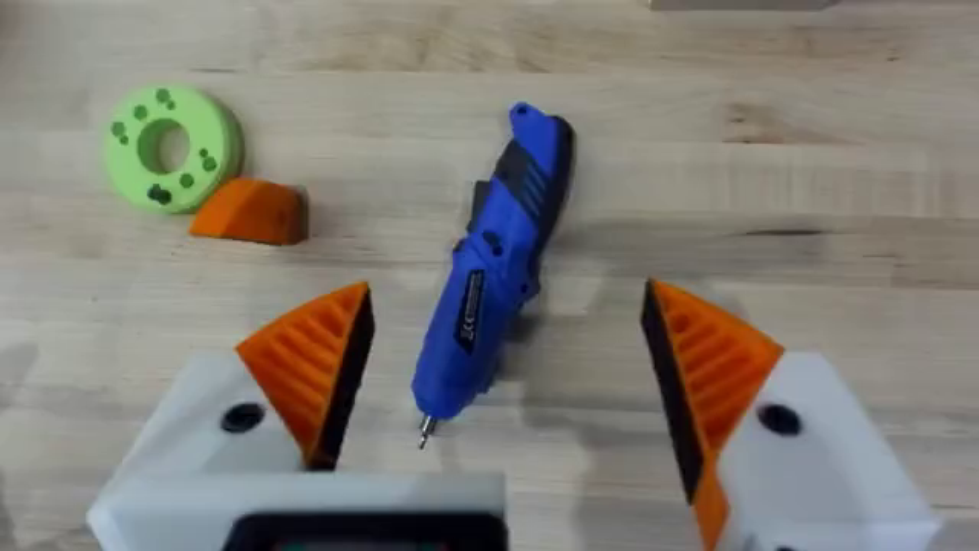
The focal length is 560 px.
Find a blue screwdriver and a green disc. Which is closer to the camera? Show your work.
Blue screwdriver: at (517, 199), depth ~ 34.0 cm
Green disc: at (161, 107), depth ~ 37.5 cm
Compare the depths: 34.0 < 37.5
Answer: blue screwdriver
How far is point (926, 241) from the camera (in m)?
0.36
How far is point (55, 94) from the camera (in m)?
0.40
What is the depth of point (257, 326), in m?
0.39
